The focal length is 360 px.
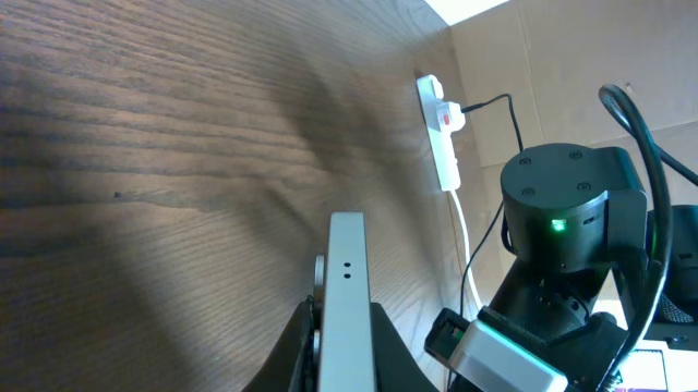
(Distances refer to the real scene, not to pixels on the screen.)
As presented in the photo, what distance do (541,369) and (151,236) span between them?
19.2cm

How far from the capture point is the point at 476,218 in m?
0.85

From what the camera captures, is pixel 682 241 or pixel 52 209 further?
pixel 682 241

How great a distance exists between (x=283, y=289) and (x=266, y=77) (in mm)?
167

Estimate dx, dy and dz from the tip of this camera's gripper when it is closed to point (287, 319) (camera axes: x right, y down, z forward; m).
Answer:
(-0.046, 0.056, 0.162)

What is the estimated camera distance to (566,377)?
14.1 centimetres

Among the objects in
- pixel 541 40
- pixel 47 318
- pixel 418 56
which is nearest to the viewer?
pixel 47 318

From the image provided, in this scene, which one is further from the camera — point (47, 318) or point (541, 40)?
point (541, 40)

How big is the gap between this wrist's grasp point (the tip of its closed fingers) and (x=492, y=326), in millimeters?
89

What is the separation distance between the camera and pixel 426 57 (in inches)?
28.93

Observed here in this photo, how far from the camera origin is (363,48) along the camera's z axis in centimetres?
46.4

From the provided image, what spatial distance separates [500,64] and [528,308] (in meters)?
0.92

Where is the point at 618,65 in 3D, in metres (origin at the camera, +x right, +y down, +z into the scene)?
(0.638, -0.313, 0.838)

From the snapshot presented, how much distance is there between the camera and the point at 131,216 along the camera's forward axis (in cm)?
17.7

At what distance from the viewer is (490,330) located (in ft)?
0.50

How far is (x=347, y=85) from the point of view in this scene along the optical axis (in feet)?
1.33

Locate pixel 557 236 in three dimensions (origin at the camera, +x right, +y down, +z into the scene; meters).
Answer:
(0.112, 0.022, 0.192)

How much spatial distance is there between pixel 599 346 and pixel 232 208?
0.21m

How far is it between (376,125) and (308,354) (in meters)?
0.40

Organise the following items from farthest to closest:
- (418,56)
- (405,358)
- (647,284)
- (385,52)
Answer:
(418,56) → (385,52) → (647,284) → (405,358)

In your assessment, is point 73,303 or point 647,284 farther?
point 647,284

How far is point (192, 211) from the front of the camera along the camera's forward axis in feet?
0.68

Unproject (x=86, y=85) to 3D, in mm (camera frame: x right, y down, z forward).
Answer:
(-128, -54, 170)

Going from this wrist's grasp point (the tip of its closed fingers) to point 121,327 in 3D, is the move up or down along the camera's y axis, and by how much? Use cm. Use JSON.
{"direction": "down", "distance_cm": 2.8}

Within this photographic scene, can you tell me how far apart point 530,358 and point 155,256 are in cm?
18.3

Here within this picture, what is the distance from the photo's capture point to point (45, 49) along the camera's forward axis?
0.519 feet

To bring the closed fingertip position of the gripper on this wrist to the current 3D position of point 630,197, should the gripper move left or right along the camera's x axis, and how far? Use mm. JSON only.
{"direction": "right", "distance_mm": 140}
